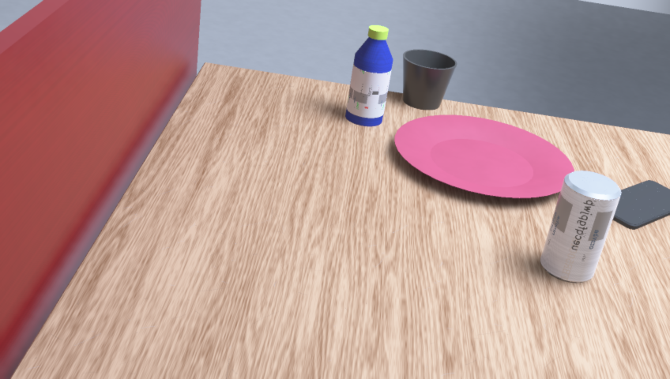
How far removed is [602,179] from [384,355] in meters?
0.351

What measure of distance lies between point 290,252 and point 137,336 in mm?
230

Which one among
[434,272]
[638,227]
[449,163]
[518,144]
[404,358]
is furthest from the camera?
[518,144]

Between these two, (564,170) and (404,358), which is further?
(564,170)

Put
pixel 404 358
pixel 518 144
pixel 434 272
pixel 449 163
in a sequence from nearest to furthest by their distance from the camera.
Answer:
1. pixel 404 358
2. pixel 434 272
3. pixel 449 163
4. pixel 518 144

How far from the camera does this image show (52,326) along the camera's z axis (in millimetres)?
838

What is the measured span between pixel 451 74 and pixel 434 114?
0.071 metres

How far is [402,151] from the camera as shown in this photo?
1250 mm

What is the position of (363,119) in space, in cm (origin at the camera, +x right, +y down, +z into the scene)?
(4.5, -10.9, 135.2)

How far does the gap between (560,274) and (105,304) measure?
526 mm

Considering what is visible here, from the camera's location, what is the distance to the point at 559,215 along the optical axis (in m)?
1.013

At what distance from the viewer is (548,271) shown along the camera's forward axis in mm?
1041

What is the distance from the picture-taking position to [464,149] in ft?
4.337

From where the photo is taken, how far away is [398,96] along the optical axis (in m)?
1.487

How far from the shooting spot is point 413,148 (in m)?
1.280

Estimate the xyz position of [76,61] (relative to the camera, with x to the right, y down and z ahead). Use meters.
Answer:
(-0.258, -0.127, 0.863)

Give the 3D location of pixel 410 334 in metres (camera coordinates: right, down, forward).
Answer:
(0.079, 0.152, 0.904)

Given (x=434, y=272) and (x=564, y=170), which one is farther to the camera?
(x=564, y=170)

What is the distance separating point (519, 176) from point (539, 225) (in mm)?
132

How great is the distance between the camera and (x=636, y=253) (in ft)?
3.678

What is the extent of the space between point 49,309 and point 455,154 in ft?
2.134

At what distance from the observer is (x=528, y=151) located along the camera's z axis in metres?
1.336

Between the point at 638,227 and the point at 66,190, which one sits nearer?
the point at 66,190
